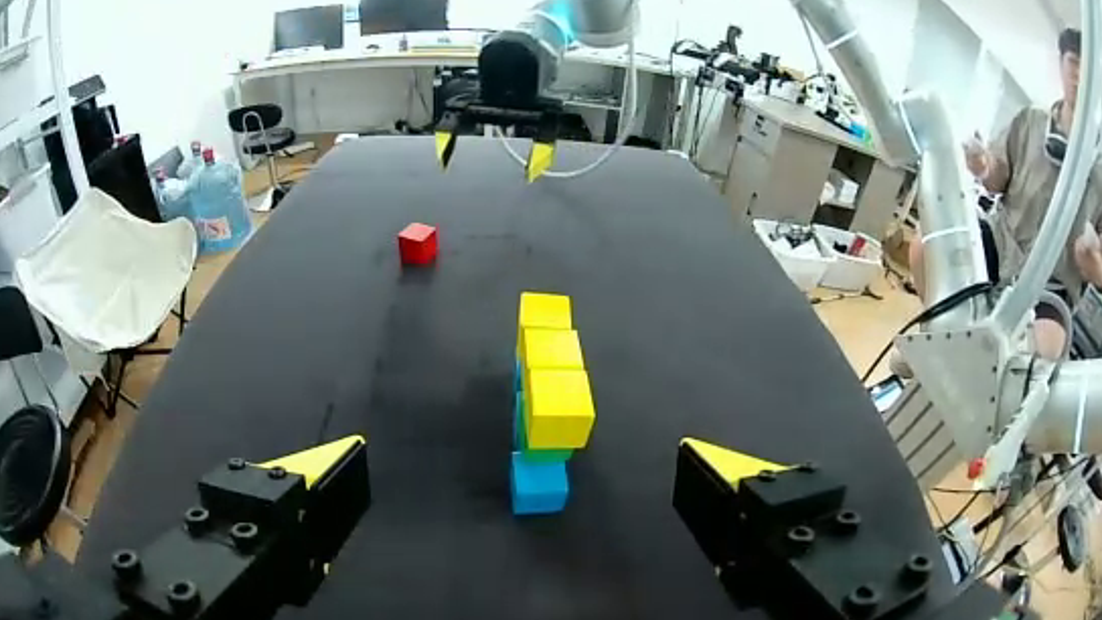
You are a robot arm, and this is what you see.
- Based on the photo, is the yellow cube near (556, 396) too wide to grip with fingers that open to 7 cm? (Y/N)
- N
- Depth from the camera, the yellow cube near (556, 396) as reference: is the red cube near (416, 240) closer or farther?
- farther
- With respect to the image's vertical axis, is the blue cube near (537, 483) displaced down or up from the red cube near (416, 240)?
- down
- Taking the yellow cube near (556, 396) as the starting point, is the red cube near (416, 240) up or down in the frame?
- up
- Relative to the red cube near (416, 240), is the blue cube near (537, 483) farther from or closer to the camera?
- closer
